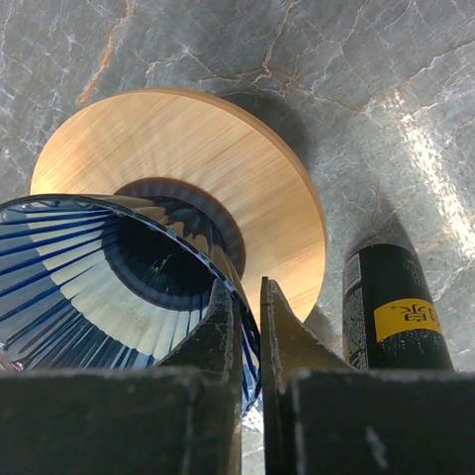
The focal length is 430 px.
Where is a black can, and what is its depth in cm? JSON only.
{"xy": [394, 340], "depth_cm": 21.2}
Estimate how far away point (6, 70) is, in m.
0.296
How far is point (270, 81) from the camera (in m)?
0.267
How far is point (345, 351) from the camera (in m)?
0.237
